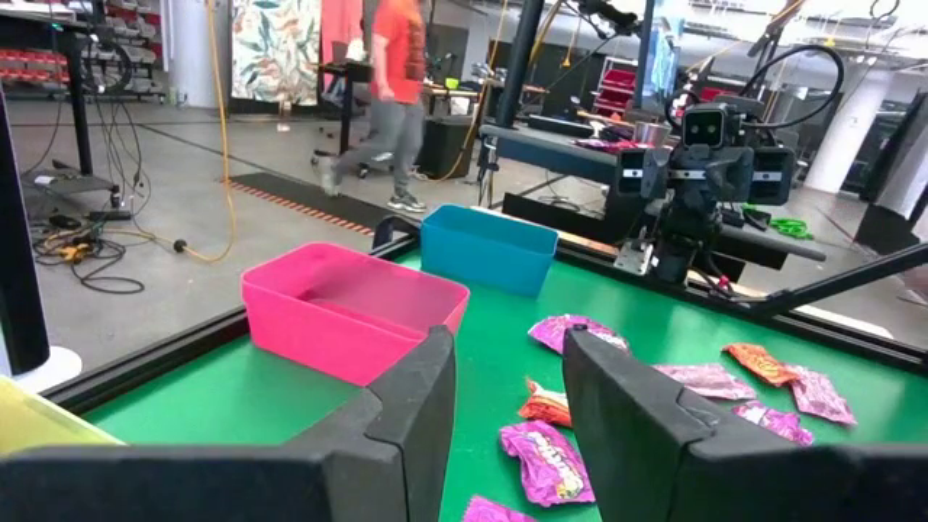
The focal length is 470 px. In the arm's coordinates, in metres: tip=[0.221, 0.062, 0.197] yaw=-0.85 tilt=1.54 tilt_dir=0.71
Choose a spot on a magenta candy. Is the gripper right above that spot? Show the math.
Magenta candy: at (556, 480)
Going straight down, the gripper lands: below the picture
Offset right in the picture ≈ 0.092 m
Offset up in the picture ≈ 0.159 m
Picture right, in the arm's axes = (cos(yaw), sin(yaw)) = (cos(-0.85), sin(-0.85)) = (0.660, -0.751)
Picture up, in the arm's axes = (-sin(yaw), cos(yaw)) = (0.751, 0.660)
Move = offset right × picture right + offset up × picture up = 0.092 × (0.660, -0.751) + 0.159 × (0.751, 0.660) = (0.180, 0.036) m
New position = tip + move = (0.221, 0.062) + (0.180, 0.036) = (0.401, 0.098) m
Distance to move = √(0.180² + 0.036²) = 0.184 m
Lined up (within 0.02 m)? 0.184 ≥ 0.02, so no
